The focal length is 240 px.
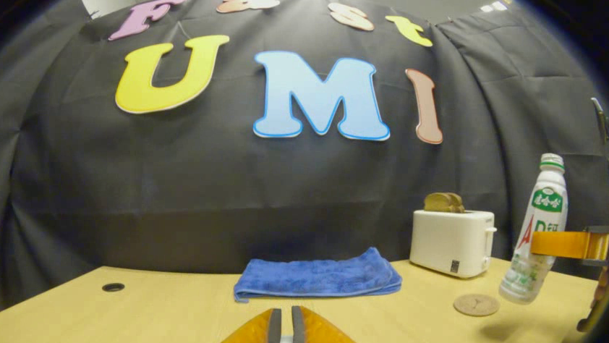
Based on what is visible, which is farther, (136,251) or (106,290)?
(136,251)

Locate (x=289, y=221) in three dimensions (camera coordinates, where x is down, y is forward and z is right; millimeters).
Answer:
(136, 539, -35)

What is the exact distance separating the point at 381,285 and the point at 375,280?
1.8cm

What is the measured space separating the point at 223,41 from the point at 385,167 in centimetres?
63.2

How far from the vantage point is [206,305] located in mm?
325

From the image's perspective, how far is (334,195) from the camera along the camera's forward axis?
566 mm

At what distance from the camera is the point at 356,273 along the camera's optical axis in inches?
17.40

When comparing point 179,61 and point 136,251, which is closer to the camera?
point 136,251

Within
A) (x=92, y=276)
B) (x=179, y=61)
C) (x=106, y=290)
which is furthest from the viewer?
(x=179, y=61)

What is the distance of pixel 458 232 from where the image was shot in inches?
16.53

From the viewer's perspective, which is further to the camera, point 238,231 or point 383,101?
point 383,101

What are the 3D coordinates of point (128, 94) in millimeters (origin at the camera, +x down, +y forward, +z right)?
(-276, 474, -472)

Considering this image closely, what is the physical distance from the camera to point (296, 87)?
583 millimetres

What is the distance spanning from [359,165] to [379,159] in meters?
0.067

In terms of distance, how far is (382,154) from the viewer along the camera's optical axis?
0.614 meters

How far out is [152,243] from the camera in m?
0.471

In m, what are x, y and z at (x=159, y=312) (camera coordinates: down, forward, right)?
(0.268, 0.267, -0.250)

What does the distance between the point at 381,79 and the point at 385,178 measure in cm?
36.5

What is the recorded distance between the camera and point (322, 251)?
553 millimetres

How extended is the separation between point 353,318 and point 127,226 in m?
0.578

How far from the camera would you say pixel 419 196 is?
2.068 feet

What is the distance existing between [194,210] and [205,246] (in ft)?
0.353

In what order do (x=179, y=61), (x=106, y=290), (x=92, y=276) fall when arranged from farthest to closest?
(x=179, y=61) > (x=92, y=276) > (x=106, y=290)
